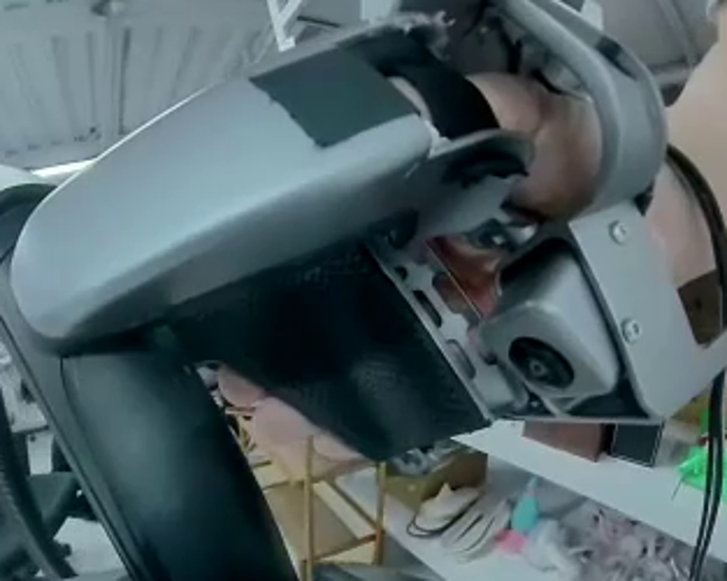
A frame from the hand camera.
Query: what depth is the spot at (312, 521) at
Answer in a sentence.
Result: From the lens, the spot at (312, 521) is about 779 mm away.
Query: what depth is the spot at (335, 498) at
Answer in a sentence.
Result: From the lens, the spot at (335, 498) is about 1191 mm away.
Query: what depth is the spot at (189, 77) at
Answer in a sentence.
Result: From the lens, the spot at (189, 77) is about 2797 mm away.
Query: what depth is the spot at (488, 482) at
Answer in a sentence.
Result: From the lens, the spot at (488, 482) is about 1137 mm away.
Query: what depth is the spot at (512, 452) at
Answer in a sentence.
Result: From the lens, the spot at (512, 452) is about 678 mm away.
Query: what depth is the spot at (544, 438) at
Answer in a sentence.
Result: From the lens, the spot at (544, 438) is about 647 mm away.
